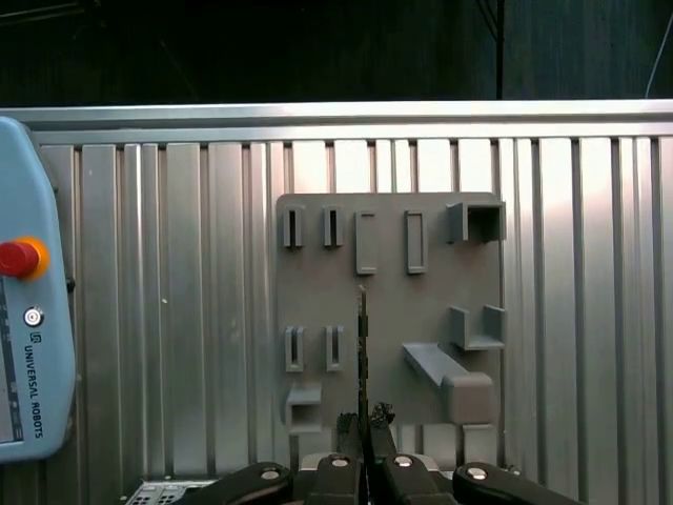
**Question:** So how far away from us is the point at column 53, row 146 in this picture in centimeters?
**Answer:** Looking through the camera, the point at column 53, row 146 is about 38.5 centimetres away.

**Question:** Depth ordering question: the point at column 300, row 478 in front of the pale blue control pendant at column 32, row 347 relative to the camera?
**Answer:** yep

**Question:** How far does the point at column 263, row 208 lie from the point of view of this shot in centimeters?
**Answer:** The distance between the lens and the point at column 263, row 208 is 39.0 centimetres.

